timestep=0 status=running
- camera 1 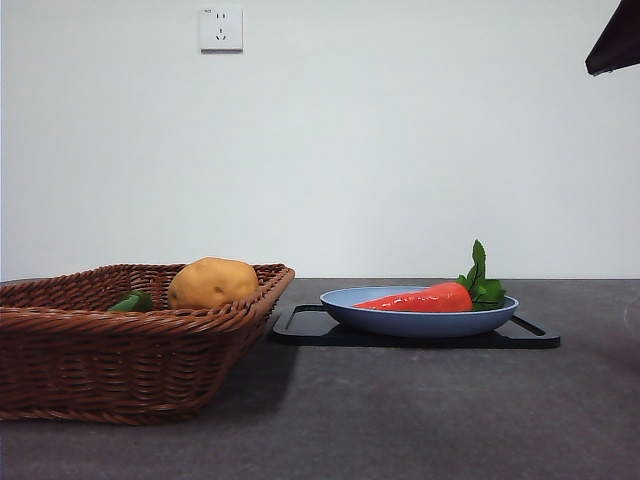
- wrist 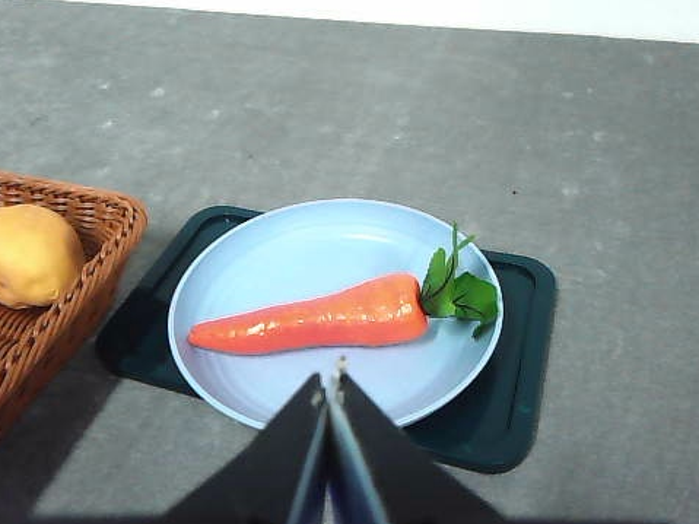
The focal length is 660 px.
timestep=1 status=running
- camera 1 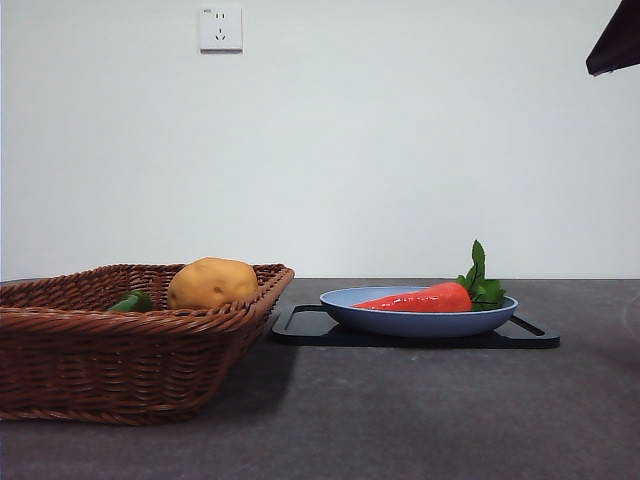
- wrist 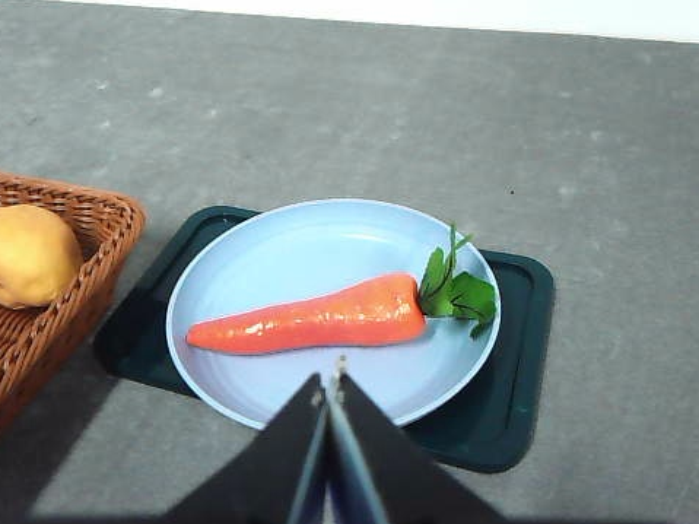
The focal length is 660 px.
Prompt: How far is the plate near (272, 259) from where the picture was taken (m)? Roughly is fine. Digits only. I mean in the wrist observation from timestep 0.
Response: 0.44

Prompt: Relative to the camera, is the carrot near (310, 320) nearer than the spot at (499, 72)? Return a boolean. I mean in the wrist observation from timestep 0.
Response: True

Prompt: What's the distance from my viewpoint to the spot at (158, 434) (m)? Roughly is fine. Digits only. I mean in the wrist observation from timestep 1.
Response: 0.37

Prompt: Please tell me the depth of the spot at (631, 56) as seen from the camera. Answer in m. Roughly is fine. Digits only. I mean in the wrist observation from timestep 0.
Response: 0.66

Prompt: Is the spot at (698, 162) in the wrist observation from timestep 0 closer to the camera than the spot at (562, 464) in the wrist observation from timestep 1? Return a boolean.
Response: False

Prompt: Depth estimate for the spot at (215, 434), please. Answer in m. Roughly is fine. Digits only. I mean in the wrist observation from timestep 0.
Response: 0.36

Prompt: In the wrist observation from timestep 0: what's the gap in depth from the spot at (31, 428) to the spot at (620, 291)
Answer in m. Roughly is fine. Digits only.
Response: 0.06

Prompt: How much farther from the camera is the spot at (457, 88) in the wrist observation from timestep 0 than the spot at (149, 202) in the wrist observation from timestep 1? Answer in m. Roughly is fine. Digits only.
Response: 0.11

